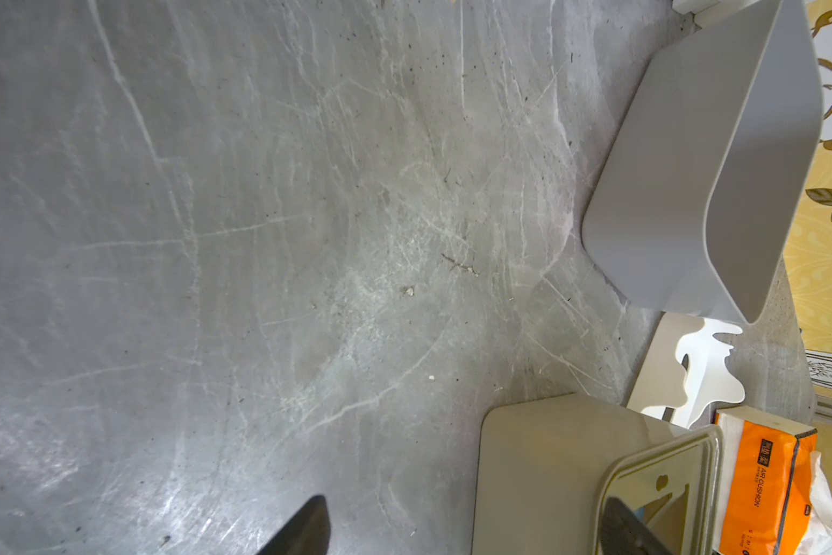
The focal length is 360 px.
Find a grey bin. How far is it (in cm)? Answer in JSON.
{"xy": [691, 209], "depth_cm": 20.1}
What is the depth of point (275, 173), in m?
0.158
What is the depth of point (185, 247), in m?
0.144
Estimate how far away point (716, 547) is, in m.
0.427
